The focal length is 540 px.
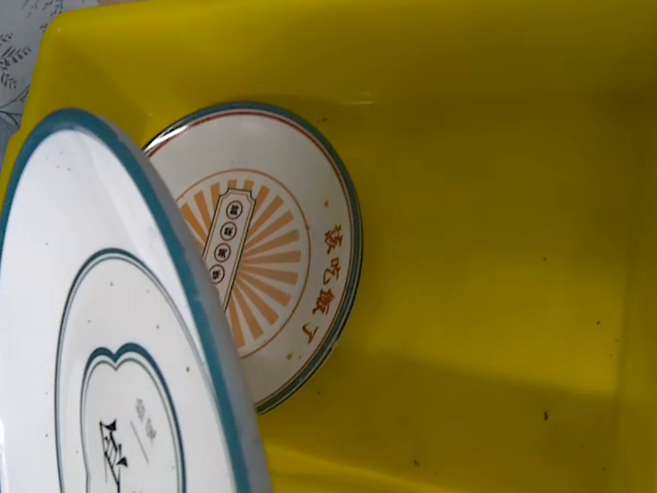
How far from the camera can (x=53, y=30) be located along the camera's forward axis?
1.158 feet

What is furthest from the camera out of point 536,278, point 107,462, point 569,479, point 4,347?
point 536,278

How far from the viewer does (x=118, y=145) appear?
4.61 inches

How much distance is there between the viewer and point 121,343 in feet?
0.47

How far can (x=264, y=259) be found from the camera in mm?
343

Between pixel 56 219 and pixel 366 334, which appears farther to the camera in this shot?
pixel 366 334

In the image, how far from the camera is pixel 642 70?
11.69 inches

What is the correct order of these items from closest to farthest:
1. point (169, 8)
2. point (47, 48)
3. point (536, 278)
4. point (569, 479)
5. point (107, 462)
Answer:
point (107, 462), point (569, 479), point (536, 278), point (169, 8), point (47, 48)

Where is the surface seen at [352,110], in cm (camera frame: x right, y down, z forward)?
(1.4, -8.1, 37.2)

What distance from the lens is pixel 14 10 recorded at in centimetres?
53.7

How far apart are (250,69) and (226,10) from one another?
4.5 centimetres

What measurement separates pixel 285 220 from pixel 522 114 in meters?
0.15

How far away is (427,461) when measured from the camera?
290mm

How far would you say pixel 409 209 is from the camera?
33.9 centimetres

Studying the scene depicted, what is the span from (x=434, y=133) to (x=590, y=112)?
0.08 meters

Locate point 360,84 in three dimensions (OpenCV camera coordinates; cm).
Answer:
(1.8, -9.0, 35.0)

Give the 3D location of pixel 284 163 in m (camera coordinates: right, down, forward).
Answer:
(-0.030, -0.047, 0.353)

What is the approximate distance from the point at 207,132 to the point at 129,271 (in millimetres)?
253

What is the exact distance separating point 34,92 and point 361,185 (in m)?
0.21

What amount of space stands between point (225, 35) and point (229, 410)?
11.38 inches

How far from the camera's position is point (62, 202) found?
0.512 feet

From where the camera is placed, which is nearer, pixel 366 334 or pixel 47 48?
pixel 366 334
